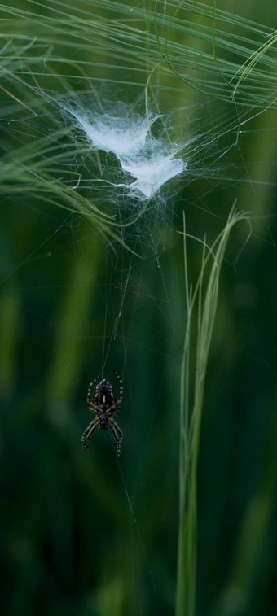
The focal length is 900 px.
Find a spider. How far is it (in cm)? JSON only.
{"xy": [103, 411], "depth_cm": 25.5}
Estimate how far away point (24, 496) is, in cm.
26.0
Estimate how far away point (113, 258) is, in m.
0.253
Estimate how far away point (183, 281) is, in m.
0.250
